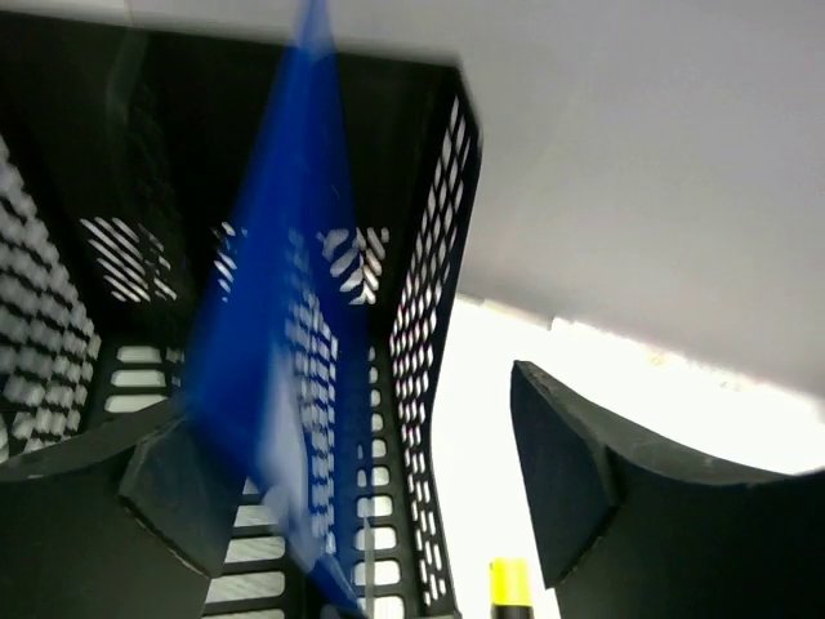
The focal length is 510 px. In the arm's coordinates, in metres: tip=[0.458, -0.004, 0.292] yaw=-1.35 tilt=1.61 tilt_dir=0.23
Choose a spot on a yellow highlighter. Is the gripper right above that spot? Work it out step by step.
Yellow highlighter: at (503, 574)
Going straight down, the gripper lands at: (311, 590)
Gap right in the image ≈ 0.137 m
Gap up in the image ≈ 0.015 m
Image right, in the arm's axes = (cos(yaw), sin(yaw)) = (cos(-1.35), sin(-1.35)) = (0.219, -0.976)
Image up, in the arm's axes = (-sin(yaw), cos(yaw)) = (0.976, 0.219)
Move = gap right × image right + gap up × image up = 0.137 × (0.219, -0.976) + 0.015 × (0.976, 0.219) = (0.045, -0.130) m
Goal = tip + move = (0.458, -0.004) + (0.045, -0.130) = (0.503, -0.134) m
Length of the move = √(0.045² + (-0.130)²) = 0.138 m
Lined up (within 0.02 m)? 0.138 ≥ 0.02, so no
